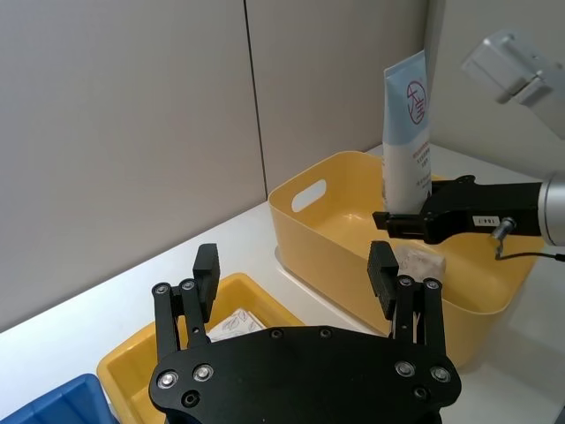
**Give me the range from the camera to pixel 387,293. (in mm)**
153 mm

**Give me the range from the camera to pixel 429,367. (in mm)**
110 mm

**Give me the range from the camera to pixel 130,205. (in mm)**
493 mm

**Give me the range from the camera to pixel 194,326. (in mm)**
141 mm

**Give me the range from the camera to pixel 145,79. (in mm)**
430 mm

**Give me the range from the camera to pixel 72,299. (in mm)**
493 mm

